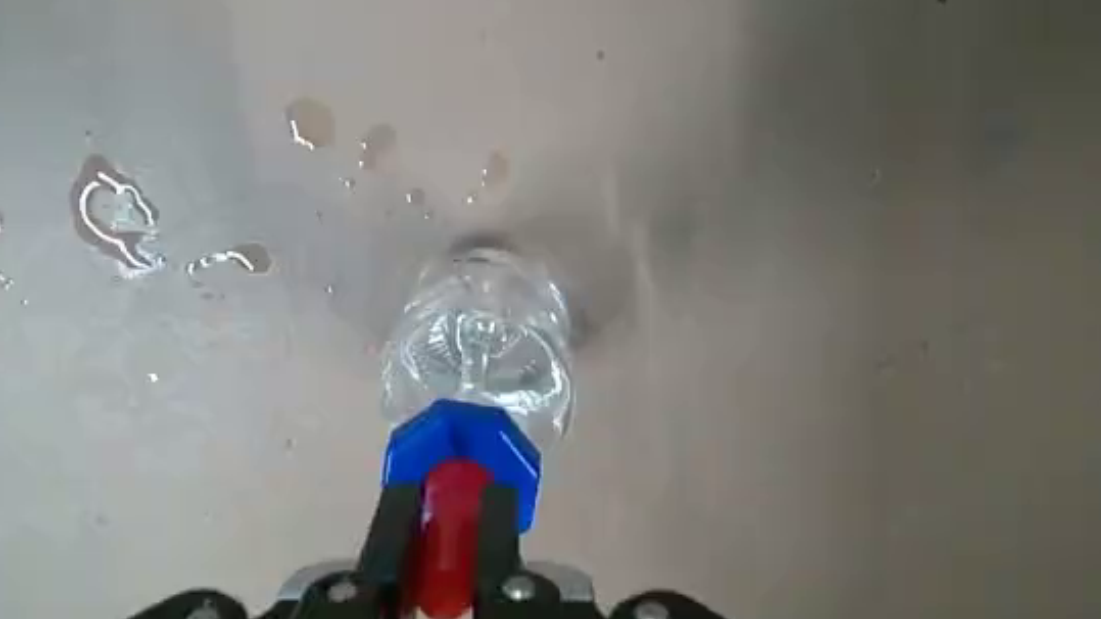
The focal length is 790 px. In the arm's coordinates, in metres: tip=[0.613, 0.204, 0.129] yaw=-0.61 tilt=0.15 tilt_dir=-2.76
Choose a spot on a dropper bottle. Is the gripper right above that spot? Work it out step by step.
Dropper bottle: pixel (479, 346)
Where the gripper would land: (453, 523)
Gap right in the image ≈ -0.002 m
Gap up in the image ≈ 0.012 m
Image right, in the arm's axes = (cos(yaw), sin(yaw)) = (cos(-0.61), sin(-0.61)) = (0.820, -0.573)
Image up, in the arm's axes = (-sin(yaw), cos(yaw)) = (0.573, 0.820)
Move = gap right * image right + gap up * image up = -0.002 * (0.820, -0.573) + 0.012 * (0.573, 0.820) = (0.005, 0.011) m
Goal = tip + move = (0.613, 0.204) + (0.005, 0.011) = (0.618, 0.215) m
Length of the move = sqrt(0.005^2 + 0.011^2) = 0.012 m
Lined up (within 0.02 m)? 0.012 < 0.02, so yes
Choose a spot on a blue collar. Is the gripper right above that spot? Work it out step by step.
Blue collar: pixel (458, 454)
Where the gripper would land: (453, 523)
Gap right in the image ≈ -0.002 m
Gap up in the image ≈ 0.006 m
Image right, in the arm's axes = (cos(yaw), sin(yaw)) = (cos(-0.61), sin(-0.61)) = (0.820, -0.573)
Image up, in the arm's axes = (-sin(yaw), cos(yaw)) = (0.573, 0.820)
Move = gap right * image right + gap up * image up = -0.002 * (0.820, -0.573) + 0.006 * (0.573, 0.820) = (0.002, 0.006) m
Goal = tip + move = (0.613, 0.204) + (0.002, 0.006) = (0.615, 0.210) m
Length of the move = sqrt(0.002^2 + 0.006^2) = 0.006 m
Lined up (within 0.02 m)? 0.006 < 0.02, so yes
